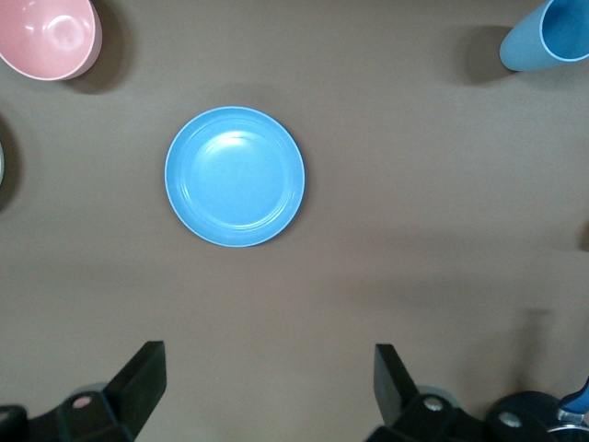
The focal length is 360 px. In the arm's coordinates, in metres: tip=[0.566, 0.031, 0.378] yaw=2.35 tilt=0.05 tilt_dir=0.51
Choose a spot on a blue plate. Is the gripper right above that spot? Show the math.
Blue plate: pixel (235, 177)
Spot straight below the gripper: (290, 222)
Offset right in the picture ≈ -0.081 m
Offset up in the picture ≈ 0.066 m
Picture right, in the arm's axes = (cos(yaw), sin(yaw)) = (cos(2.35), sin(2.35)) = (-0.703, 0.711)
Picture up, in the arm's axes = (-sin(yaw), cos(yaw)) = (-0.711, -0.703)
Move = offset right · picture right + offset up · picture up = -0.081 · (-0.703, 0.711) + 0.066 · (-0.711, -0.703) = (0.010, -0.104) m
Goal = tip + move = (0.566, 0.031) + (0.010, -0.104) = (0.576, -0.073) m
Length of the move = √(0.010² + (-0.104)²) = 0.104 m
Lined up (within 0.02 m)? 0.104 ≥ 0.02, so no
